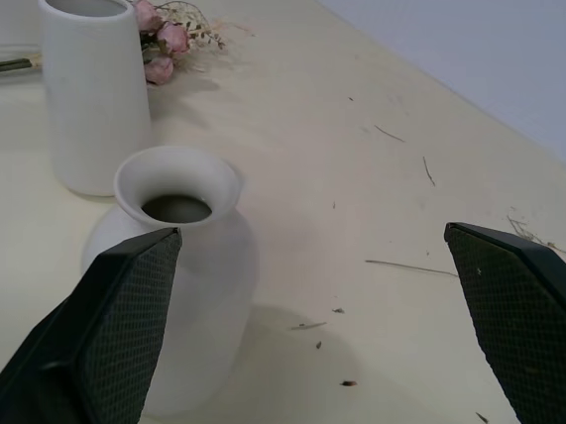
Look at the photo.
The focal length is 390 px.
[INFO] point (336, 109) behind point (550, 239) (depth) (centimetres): 11.2
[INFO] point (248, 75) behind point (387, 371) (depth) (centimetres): 26.6
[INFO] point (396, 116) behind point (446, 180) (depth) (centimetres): 9.4
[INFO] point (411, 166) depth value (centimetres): 44.4
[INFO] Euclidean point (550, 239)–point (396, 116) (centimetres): 24.0
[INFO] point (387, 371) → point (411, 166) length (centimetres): 26.0
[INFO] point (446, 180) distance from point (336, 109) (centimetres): 16.7
